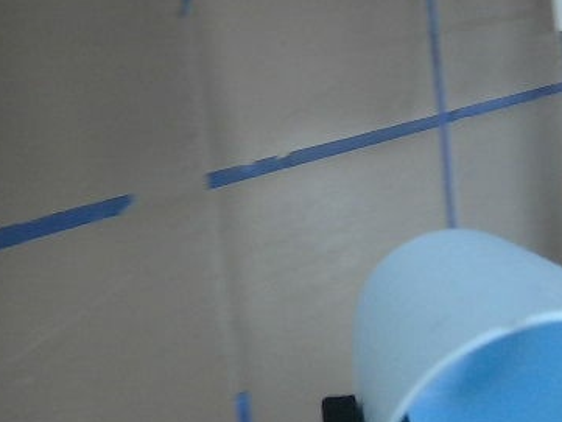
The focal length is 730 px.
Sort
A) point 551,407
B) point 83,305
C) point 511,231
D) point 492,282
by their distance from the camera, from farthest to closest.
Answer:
point 511,231, point 83,305, point 551,407, point 492,282

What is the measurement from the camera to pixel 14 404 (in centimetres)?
37.3

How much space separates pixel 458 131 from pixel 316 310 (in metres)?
0.221

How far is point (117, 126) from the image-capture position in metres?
0.403

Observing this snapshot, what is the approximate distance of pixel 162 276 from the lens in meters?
0.429

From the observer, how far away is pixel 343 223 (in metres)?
0.535

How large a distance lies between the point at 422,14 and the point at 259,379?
318 mm

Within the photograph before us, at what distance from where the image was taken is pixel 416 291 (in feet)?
0.539

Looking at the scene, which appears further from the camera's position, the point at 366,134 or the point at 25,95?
the point at 366,134

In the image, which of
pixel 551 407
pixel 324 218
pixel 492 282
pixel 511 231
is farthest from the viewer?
pixel 511 231

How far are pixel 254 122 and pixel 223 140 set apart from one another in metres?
0.028

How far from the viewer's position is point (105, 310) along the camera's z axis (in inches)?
15.92

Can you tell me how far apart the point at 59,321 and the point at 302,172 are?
19.3 cm

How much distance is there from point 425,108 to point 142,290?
0.974ft

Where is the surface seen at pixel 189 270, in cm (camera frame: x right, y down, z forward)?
(-5.5, 3.5, 44.1)

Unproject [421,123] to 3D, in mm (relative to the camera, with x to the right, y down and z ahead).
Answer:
(116, -72, 594)

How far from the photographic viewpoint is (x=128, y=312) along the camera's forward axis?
41.5cm

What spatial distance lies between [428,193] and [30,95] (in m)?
0.347

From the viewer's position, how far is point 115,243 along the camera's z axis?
0.406 metres

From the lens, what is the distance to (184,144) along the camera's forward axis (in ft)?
1.425

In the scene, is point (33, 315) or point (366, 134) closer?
point (33, 315)

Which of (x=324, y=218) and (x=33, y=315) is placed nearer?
(x=33, y=315)

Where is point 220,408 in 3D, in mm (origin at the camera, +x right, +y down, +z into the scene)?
(-38, 124, 464)
